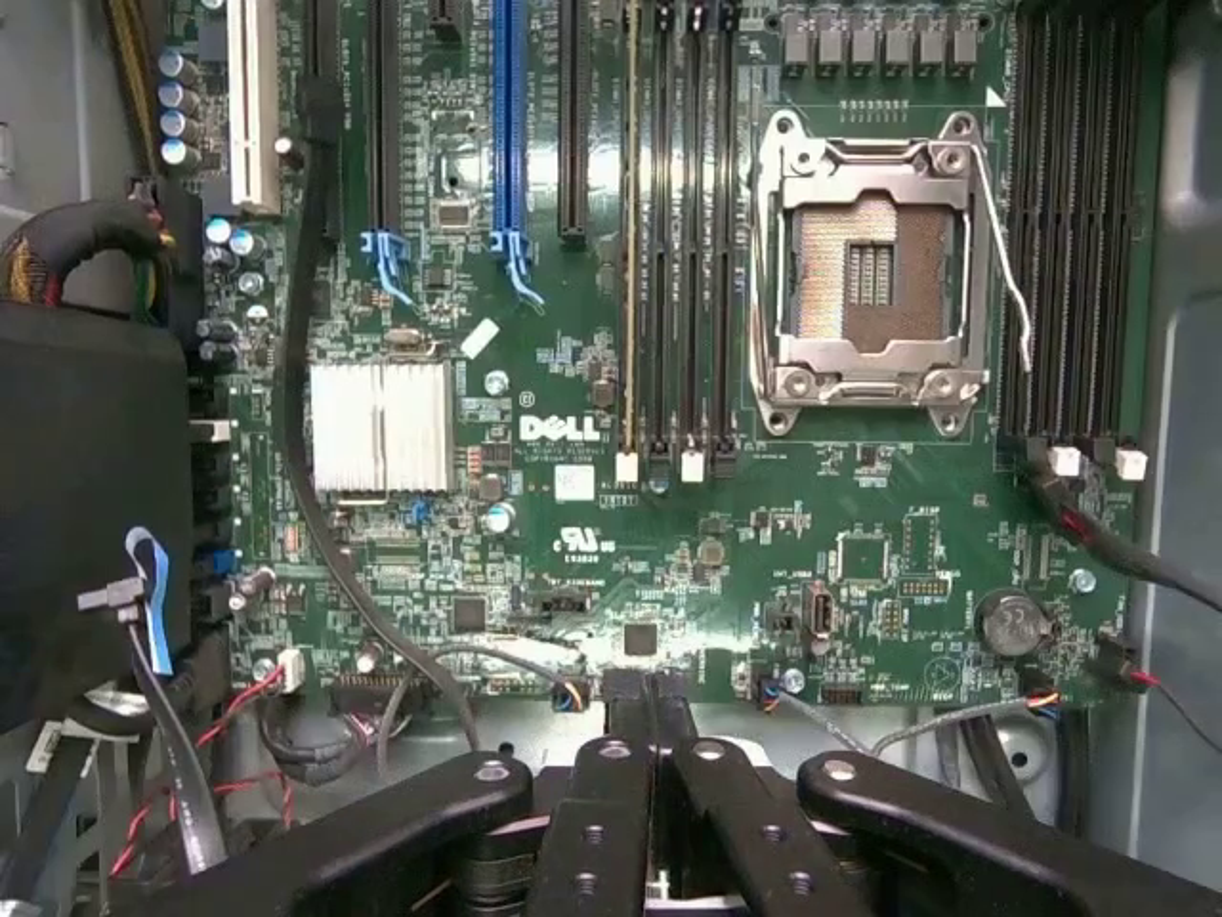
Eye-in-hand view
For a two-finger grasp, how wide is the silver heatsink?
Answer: 0.045 m
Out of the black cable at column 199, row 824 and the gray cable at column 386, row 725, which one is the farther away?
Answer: the gray cable
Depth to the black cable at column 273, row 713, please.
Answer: 0.262 m
